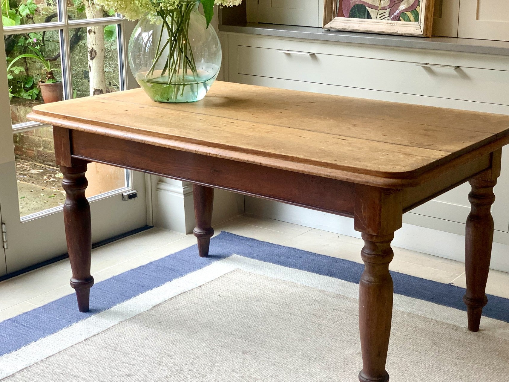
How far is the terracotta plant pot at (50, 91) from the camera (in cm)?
295.9
